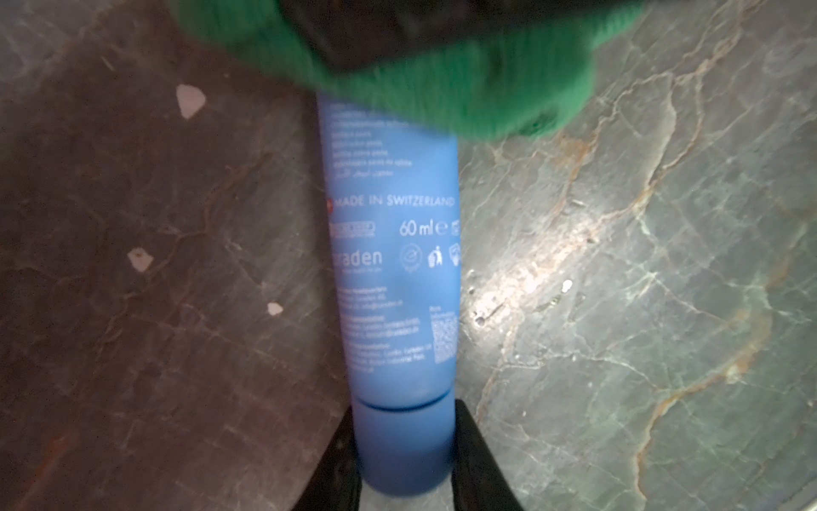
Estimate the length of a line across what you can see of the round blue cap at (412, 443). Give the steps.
Physical size ≈ 2.5 cm
Opposite edges: (357, 449), (453, 440)
Size in pixels = √((453 − 357)² + (449 − 440)²) = 96 px
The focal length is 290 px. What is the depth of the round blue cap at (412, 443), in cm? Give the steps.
Depth = focal length × physical size ÷ size in pixels = 290 × 2.5 ÷ 96 = 7.6 cm
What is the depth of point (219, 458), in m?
0.10
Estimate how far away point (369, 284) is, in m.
0.07
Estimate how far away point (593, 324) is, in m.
0.10
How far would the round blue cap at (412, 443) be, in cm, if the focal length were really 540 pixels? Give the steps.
Depth = focal length × physical size ÷ size in pixels = 540 × 2.5 ÷ 96 = 14.1 cm
